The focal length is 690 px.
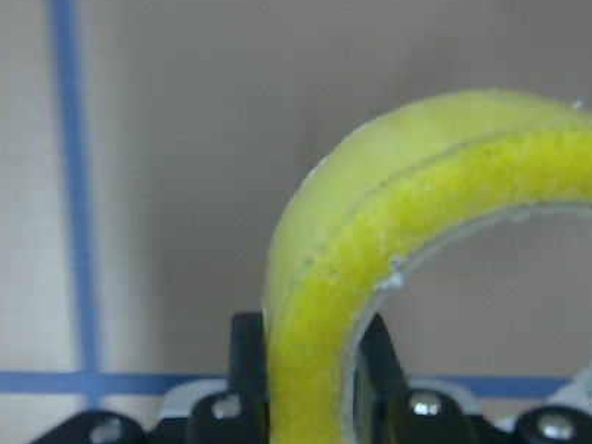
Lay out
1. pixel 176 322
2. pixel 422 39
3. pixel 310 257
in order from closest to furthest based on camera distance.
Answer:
pixel 310 257, pixel 422 39, pixel 176 322

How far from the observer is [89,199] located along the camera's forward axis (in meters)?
0.262

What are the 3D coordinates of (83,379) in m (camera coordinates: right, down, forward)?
(-0.086, 0.064, 0.280)

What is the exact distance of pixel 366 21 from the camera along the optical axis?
24.9 centimetres

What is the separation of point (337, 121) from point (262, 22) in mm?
46

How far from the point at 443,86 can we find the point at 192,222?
0.107 metres

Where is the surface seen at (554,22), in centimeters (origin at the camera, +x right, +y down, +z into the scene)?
(9.3, -7.2, 25.2)

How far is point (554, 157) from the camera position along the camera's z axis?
0.392 feet

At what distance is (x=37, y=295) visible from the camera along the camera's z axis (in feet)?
0.889

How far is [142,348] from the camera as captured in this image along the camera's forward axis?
0.278m

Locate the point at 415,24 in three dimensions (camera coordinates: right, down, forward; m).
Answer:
(0.043, -0.072, 0.250)

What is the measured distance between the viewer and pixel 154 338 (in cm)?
27.7

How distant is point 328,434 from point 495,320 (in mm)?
162

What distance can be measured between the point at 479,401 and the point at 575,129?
19.1 cm

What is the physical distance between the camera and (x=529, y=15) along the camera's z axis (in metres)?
0.251

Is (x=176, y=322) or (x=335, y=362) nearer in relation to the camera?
(x=335, y=362)

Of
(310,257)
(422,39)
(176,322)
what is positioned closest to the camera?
(310,257)

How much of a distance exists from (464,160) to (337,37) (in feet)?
0.470

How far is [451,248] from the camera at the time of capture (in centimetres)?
27.1

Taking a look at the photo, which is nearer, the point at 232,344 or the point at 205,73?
the point at 232,344

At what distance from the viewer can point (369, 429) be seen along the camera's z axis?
0.414 ft

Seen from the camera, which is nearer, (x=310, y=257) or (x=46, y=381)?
(x=310, y=257)
